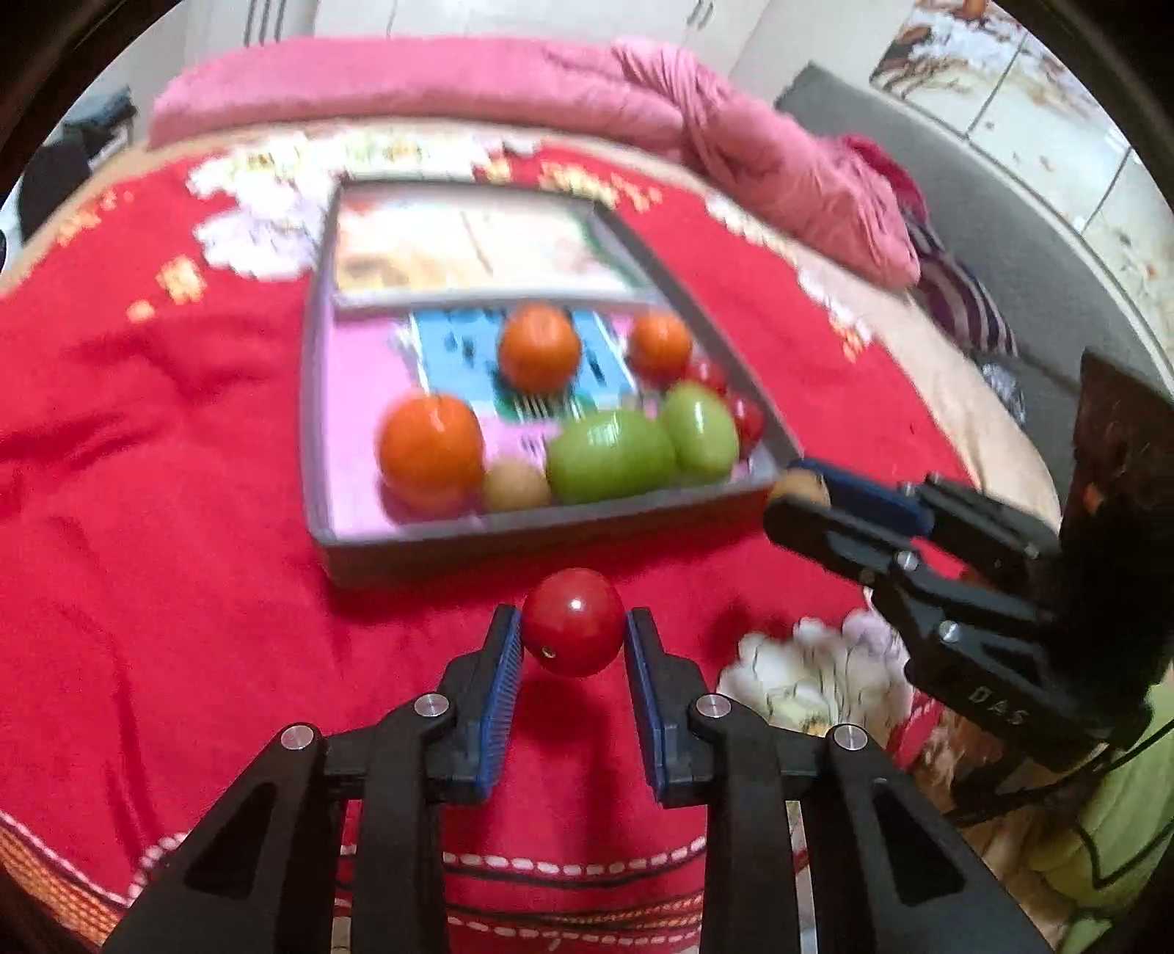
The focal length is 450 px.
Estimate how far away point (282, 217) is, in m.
0.229
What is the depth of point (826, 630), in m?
0.202
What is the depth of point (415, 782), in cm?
5.7
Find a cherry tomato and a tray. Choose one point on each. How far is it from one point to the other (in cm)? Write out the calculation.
Cherry tomato: pixel (572, 617), depth ≈ 11.1 cm
Tray: pixel (365, 352), depth ≈ 19.7 cm
Offset across the image ≈ 14.5 cm
Depth offset = 19.7 - 11.1 = 8.6 cm
Distance = sqrt(offset across the image^2 + depth offset^2) = sqrt(14.5^2 + 8.6^2) = 16.9 cm
